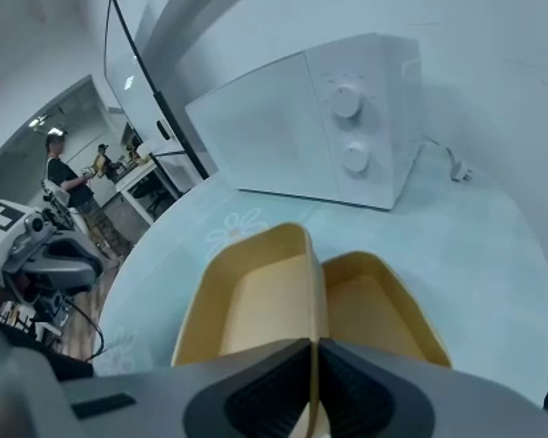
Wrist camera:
Depth of the surface at (169, 272) from the viewer in centimeters? Digits only. 43.9
The held yellow container at (240, 301) closer than 40 centimeters to the lens? Not visible? Then just say 'missing'. yes
camera to the surface at (428, 241) distance pls
(in centimeters) Digits only. 22.8
